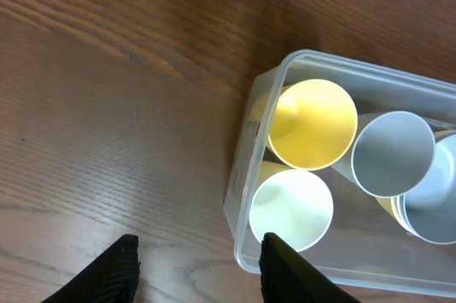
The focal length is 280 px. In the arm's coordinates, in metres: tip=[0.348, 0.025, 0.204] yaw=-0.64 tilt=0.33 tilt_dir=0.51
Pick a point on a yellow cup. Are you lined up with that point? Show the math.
Yellow cup: at (314, 128)
Where the gripper would land: (166, 149)
Gap right in the image ≈ 0.144 m
Gap up in the image ≈ 0.026 m
Image right, in the arm's axes = (cos(yaw), sin(yaw)) = (cos(-0.64), sin(-0.64)) = (0.802, -0.597)
Image up, in the arm's axes = (-sin(yaw), cos(yaw)) = (0.597, 0.802)
Move = gap right · image right + gap up · image up = 0.144 · (0.802, -0.597) + 0.026 · (0.597, 0.802) = (0.131, -0.065) m
Goal = tip + move = (0.348, 0.025) + (0.131, -0.065) = (0.479, -0.040) m
Length of the move = √(0.131² + (-0.065)²) = 0.146 m
Lined up (within 0.02 m)? 0.146 ≥ 0.02, so no
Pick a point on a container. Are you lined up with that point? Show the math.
Container: at (367, 255)
Where the gripper would land: (166, 149)
Gap right in the image ≈ 0.260 m
Gap up in the image ≈ -0.144 m
Image right, in the arm's axes = (cos(yaw), sin(yaw)) = (cos(-0.64), sin(-0.64)) = (0.802, -0.597)
Image up, in the arm's axes = (-sin(yaw), cos(yaw)) = (0.597, 0.802)
Move = gap right · image right + gap up · image up = 0.260 · (0.802, -0.597) + (-0.144) · (0.597, 0.802) = (0.123, -0.271) m
Goal = tip + move = (0.348, 0.025) + (0.123, -0.271) = (0.471, -0.246) m
Length of the move = √(0.123² + (-0.271)²) = 0.298 m
Lined up (within 0.02 m)? 0.298 ≥ 0.02, so no
